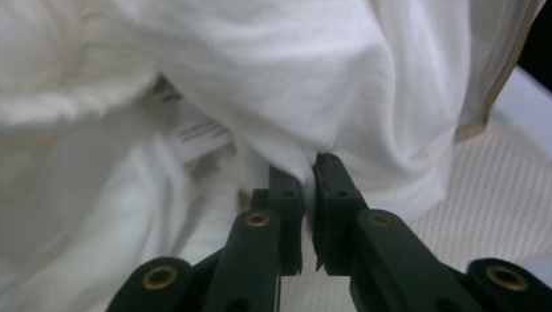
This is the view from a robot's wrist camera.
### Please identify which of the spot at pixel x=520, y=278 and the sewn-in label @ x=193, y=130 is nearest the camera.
The spot at pixel x=520, y=278.

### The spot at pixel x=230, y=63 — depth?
About 0.079 m.

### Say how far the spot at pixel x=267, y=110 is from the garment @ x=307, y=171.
About 0.023 m.

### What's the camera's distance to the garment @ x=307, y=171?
About 0.090 m.

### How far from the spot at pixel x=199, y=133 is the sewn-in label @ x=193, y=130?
About 0.003 m.

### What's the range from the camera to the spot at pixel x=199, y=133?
About 0.104 m.

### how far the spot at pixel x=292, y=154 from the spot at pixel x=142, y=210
About 0.056 m.

